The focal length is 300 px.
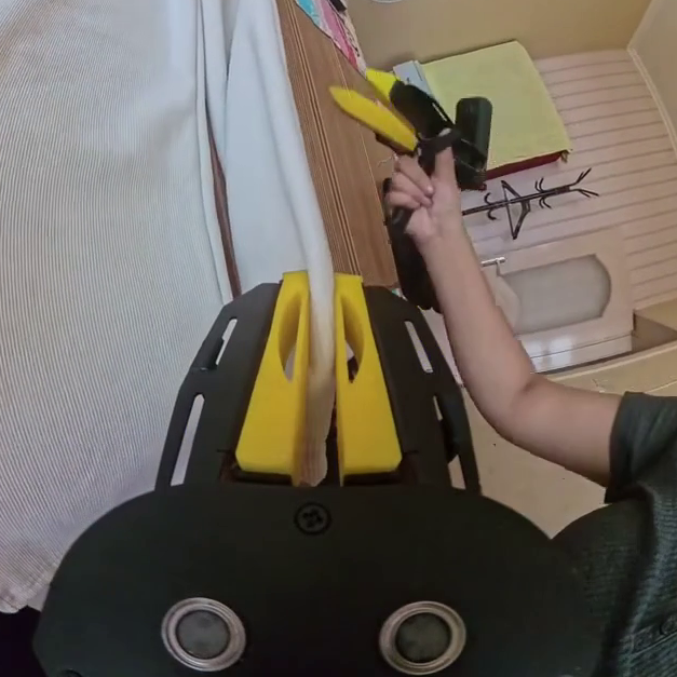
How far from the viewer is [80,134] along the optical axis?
0.429 ft

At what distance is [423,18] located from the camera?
4.115 feet

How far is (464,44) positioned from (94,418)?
9.609 ft

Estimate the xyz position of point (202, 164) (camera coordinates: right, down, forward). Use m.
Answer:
(-0.126, -0.155, 0.230)

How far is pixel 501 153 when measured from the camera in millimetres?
1773

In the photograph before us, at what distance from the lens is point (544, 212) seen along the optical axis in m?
2.011

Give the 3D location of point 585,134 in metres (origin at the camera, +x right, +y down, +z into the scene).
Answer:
(2.256, -1.670, 1.743)

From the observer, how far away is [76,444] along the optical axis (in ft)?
0.449

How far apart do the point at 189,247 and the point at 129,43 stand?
209 mm

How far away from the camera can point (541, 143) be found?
5.333ft

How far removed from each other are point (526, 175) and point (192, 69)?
2.641 m

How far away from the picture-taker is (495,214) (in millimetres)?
2155

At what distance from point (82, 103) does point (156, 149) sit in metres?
0.075

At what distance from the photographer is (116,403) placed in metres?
0.164

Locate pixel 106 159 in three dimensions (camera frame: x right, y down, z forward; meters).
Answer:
(-0.170, -0.121, 0.153)

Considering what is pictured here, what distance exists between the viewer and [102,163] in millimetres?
151

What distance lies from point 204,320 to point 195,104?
0.216 m

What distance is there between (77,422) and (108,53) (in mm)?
286
